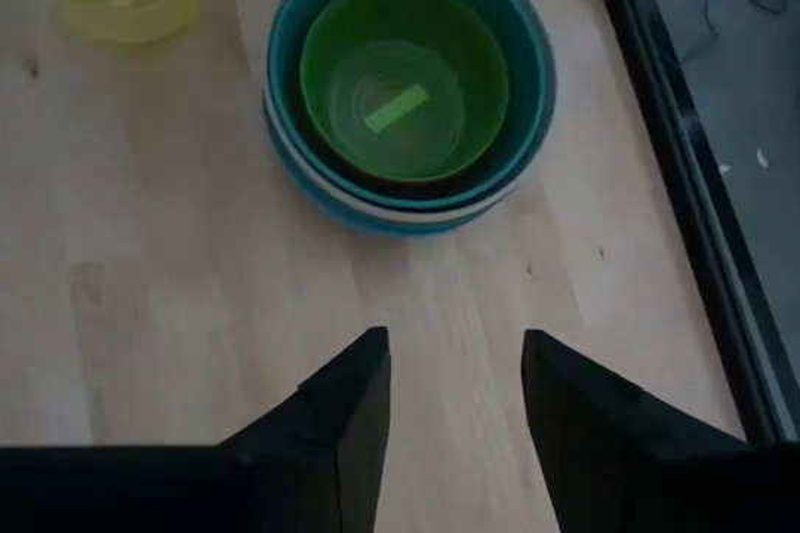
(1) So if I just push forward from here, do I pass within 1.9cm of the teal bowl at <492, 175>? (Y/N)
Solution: N
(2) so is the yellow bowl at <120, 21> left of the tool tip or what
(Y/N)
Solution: Y
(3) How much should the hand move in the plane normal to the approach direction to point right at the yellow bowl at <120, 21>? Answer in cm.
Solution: Aligning the claw with the yellow bowl at <120, 21> in the gripper frame takes 21.0cm to the left and 10.1cm up.
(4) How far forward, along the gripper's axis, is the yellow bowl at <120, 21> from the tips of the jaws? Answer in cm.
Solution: The gripper's remaining advance to be level with the yellow bowl at <120, 21> is 27.4cm.
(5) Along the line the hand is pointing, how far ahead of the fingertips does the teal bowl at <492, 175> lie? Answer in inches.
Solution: To be level with the teal bowl at <492, 175>, the gripper must still advance 6.9in.
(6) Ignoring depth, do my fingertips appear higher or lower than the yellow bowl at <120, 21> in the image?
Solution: The fingertips are lower in the image.
